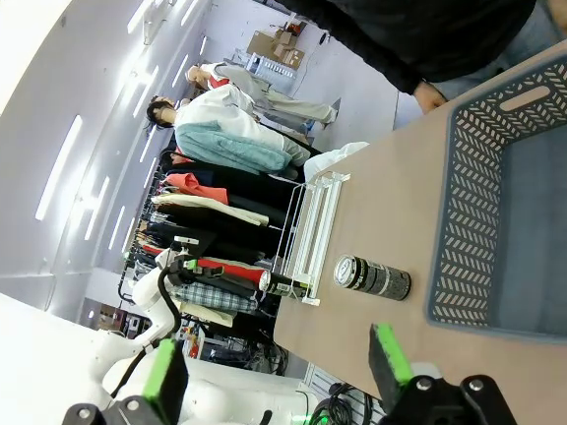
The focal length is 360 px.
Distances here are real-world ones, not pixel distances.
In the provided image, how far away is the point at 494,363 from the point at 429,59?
0.605 m

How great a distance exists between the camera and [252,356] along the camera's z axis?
3.322 metres

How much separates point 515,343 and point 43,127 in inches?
138.72

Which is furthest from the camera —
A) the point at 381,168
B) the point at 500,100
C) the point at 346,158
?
the point at 346,158

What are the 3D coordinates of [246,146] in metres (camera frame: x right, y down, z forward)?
(-0.229, -0.413, 2.182)

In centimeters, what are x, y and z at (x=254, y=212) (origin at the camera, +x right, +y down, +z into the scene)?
(-16.7, -0.3, 204.7)

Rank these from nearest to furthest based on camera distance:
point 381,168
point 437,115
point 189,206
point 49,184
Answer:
point 437,115, point 381,168, point 189,206, point 49,184

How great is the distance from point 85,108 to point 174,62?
2.379 m

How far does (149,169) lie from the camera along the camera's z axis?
5653mm

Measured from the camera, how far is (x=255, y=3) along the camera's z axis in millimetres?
5576

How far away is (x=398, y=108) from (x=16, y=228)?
346.2 centimetres

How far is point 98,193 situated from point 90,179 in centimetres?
31.8

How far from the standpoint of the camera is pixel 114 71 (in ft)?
11.827

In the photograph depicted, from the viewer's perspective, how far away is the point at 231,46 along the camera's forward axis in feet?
19.326

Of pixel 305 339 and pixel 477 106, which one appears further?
pixel 305 339

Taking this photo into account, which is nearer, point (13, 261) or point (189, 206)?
point (189, 206)

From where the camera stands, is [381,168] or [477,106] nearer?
[477,106]

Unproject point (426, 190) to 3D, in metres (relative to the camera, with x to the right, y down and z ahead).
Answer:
(0.277, -0.043, 0.651)

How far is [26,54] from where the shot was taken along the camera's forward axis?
1.748 m

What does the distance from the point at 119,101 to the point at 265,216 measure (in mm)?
3096

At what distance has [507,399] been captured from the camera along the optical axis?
34.6cm

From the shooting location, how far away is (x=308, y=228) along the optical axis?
112.6cm

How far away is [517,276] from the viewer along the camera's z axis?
1.326ft
